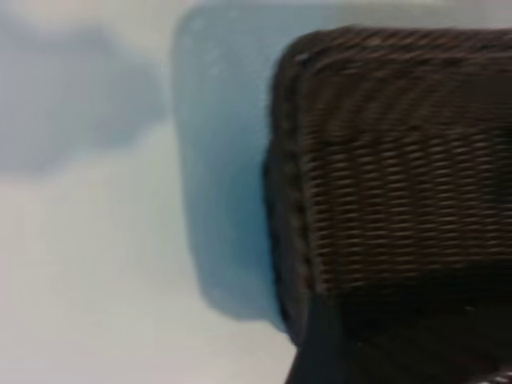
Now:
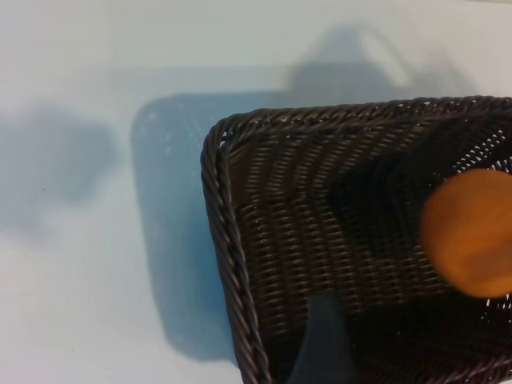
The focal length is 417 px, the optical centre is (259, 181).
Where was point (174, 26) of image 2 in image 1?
out of view
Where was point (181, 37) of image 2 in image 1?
out of view
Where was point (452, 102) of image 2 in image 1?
out of view
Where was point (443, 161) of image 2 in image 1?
out of view
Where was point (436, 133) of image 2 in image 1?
out of view
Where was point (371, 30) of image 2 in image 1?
out of view
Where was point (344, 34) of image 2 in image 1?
out of view
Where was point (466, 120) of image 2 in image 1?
out of view
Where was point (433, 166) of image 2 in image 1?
out of view
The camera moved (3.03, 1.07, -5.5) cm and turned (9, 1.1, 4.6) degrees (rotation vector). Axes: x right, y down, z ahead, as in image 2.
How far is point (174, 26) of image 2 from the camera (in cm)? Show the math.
In image 1: out of view, so can't triangulate
Depth: about 28.7 cm
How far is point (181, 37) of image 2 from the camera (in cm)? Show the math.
In image 1: out of view, so can't triangulate
Depth: about 28.7 cm
